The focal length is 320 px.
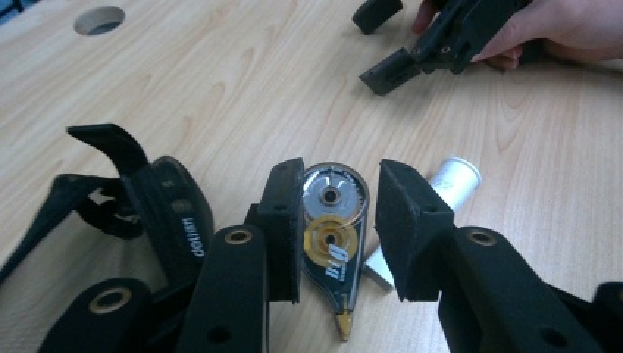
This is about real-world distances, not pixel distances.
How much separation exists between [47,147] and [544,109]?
0.381 metres

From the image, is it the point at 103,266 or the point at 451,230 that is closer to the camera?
the point at 451,230

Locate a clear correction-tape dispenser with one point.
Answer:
[332,227]

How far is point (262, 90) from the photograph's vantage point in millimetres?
263

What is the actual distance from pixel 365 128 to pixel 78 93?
9.48 inches

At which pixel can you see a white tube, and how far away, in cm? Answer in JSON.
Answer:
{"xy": [448, 183], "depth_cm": 18.8}

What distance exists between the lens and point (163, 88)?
267mm

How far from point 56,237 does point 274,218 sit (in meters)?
0.198

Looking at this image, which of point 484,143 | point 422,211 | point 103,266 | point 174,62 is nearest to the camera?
point 422,211

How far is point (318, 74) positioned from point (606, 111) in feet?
0.743

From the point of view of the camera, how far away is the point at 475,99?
0.253 meters

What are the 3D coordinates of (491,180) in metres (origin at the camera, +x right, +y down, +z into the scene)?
(0.122, 0.002, 0.215)

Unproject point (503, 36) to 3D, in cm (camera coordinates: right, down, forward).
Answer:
(13.1, -9.6, 21.6)

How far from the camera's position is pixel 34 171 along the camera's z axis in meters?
0.227

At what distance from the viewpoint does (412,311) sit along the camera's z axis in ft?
0.568

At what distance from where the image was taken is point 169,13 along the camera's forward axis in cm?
32.2

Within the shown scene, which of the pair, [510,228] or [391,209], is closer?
[391,209]

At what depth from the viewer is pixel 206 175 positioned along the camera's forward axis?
0.221 meters

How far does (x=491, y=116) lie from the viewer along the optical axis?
244 millimetres
